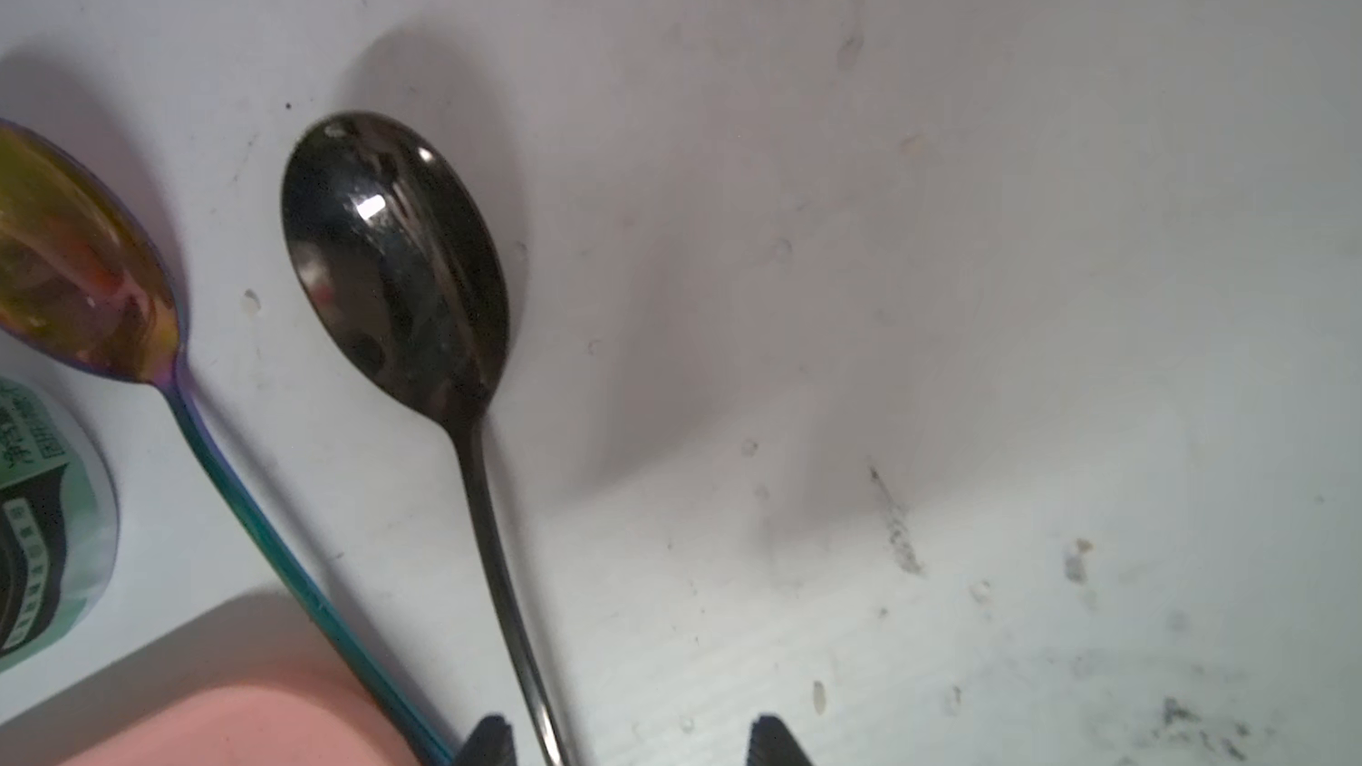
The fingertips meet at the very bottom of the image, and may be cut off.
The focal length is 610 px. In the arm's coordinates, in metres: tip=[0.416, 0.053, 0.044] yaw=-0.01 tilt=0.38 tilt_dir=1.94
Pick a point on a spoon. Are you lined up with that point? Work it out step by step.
Spoon: pixel (392, 254)
Where the gripper would land: (655, 639)
Gap right in the picture ≈ -0.043 m
Gap up in the picture ≈ 0.073 m
Picture right, in the arm's axes = (cos(yaw), sin(yaw)) = (cos(-0.01), sin(-0.01)) = (1.000, -0.010)
Picture up, in the arm's axes = (-sin(yaw), cos(yaw)) = (0.010, 1.000)
Move = gap right × picture right + gap up × picture up = -0.043 × (1.000, -0.010) + 0.073 × (0.010, 1.000) = (-0.042, 0.073) m
Goal = tip + move = (0.416, 0.053) + (-0.042, 0.073) = (0.374, 0.126) m
Distance to move = √((-0.042)² + 0.073²) = 0.084 m
Lined up (within 0.02 m)? 0.084 ≥ 0.02, so no
